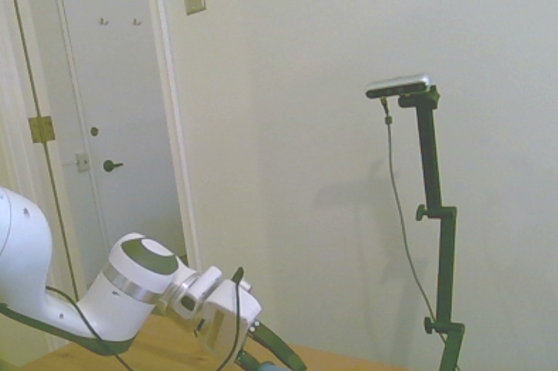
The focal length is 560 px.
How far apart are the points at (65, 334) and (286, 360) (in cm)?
31.1
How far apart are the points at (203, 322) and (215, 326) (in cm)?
2.3
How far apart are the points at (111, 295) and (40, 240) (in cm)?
17.9
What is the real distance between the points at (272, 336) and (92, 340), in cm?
25.7
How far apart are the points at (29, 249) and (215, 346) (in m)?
0.388
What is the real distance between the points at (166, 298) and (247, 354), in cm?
16.3
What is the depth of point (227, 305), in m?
0.785
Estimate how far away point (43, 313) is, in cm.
70.3
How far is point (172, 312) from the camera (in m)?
0.863
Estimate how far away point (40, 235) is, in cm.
62.6
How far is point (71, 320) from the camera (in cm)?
74.8
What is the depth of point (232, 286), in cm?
80.4
